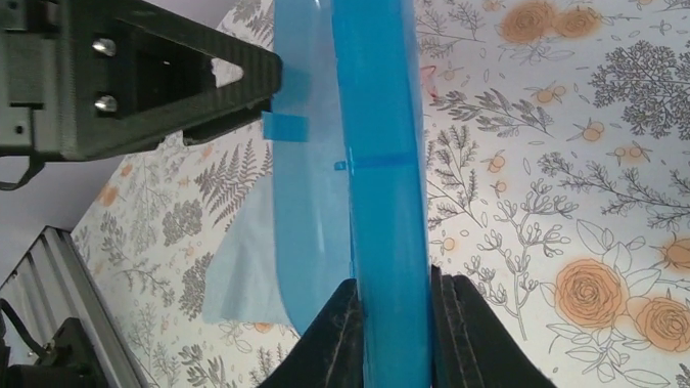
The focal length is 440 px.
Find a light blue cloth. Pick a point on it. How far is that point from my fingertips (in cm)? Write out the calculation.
Where the fingertips would meet: pixel (406, 302), depth ≈ 9.5 cm
Light blue cloth: pixel (243, 296), depth ≈ 38.7 cm
Forward = object depth − fingertip depth = 38.7 − 9.5 = 29.2 cm
Right of the fingertips ≈ -13.8 cm
Down from the fingertips ≈ 9.9 cm
Total distance = √(forward² + right² + down²) = √(29.2² + (-13.8)² + 9.9²) = 33.8 cm
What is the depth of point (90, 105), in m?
0.159
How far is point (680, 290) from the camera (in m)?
0.235
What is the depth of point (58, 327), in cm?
50.3
